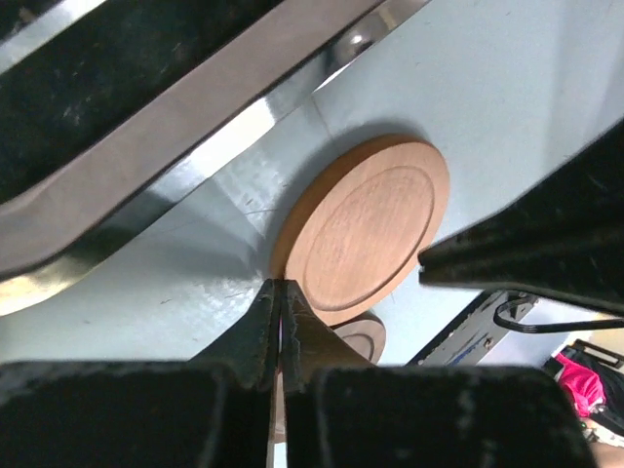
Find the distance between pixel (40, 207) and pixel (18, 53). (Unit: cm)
Approximately 3.1 cm.
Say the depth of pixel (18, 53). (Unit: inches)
Approximately 2.9 in.
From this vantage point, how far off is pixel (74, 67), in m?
Approximately 0.081 m.
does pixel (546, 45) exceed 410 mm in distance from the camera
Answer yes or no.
No.
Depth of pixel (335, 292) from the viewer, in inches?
Approximately 7.0 in.
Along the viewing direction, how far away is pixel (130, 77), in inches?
Approximately 3.5 in.
